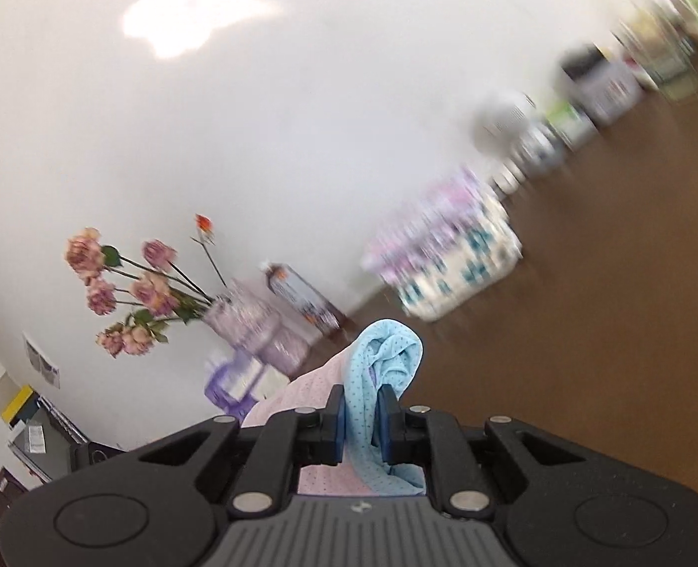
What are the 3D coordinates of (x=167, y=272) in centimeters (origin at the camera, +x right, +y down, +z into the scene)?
(-37.9, -2.6, 71.3)

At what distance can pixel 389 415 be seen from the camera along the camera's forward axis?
9.9cm

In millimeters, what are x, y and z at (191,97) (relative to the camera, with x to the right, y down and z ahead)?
(-320, -380, 640)

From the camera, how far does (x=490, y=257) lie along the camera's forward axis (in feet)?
1.326

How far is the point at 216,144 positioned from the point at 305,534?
76.3cm

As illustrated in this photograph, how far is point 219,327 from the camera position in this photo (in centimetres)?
79.1

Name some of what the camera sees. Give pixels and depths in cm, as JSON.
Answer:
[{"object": "drink bottle", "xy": [298, 296], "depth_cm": 75.9}]

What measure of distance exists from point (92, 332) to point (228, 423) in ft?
4.930

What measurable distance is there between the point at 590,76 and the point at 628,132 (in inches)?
4.80

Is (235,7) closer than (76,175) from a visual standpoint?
Yes

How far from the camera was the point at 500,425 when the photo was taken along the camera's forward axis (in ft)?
0.266

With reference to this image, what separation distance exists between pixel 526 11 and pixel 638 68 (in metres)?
0.197

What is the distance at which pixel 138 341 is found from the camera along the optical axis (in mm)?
722

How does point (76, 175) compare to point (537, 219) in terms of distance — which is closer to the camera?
point (537, 219)

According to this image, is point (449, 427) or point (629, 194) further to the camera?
point (629, 194)

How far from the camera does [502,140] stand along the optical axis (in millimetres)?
554

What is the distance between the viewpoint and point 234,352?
2.447 ft

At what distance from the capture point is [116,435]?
1793 mm
